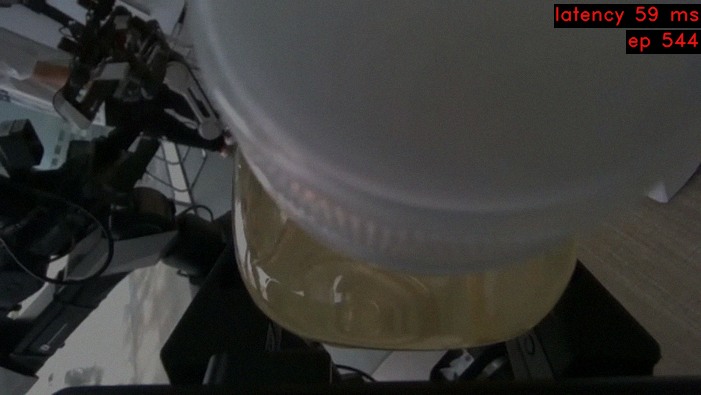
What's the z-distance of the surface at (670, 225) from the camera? Around 24.8 cm.
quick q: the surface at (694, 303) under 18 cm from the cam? No.
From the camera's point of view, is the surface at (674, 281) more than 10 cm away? Yes.
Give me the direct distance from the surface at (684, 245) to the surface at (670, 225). Around 1.5 cm.
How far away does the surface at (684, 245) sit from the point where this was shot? Around 24.0 cm.
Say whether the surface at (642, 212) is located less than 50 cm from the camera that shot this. Yes.
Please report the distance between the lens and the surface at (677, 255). Around 24.1 cm.
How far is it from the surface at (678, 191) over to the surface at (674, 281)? Around 6.3 cm.
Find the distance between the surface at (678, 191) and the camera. Around 25.0 cm.
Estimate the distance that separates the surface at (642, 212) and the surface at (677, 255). Around 3.5 cm.
